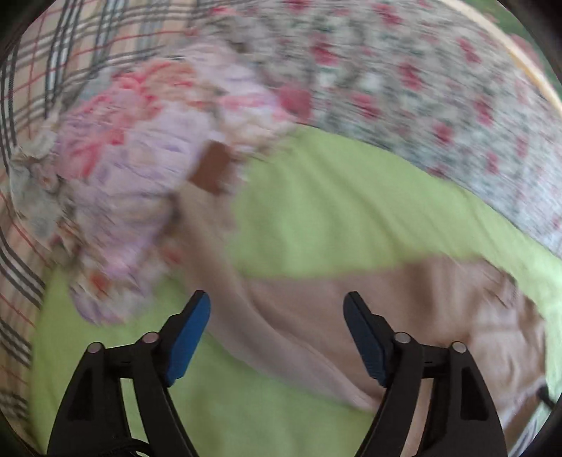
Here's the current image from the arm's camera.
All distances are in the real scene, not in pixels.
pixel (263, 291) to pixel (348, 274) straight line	9.8 centimeters.
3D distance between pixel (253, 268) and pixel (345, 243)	11.4 centimeters.
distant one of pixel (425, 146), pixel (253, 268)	Pixel (425, 146).
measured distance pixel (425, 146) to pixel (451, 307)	27.5 centimeters.
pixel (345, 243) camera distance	25.5 centimeters.
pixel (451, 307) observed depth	20.4 centimeters.
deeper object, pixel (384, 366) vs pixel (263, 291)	Pixel (263, 291).
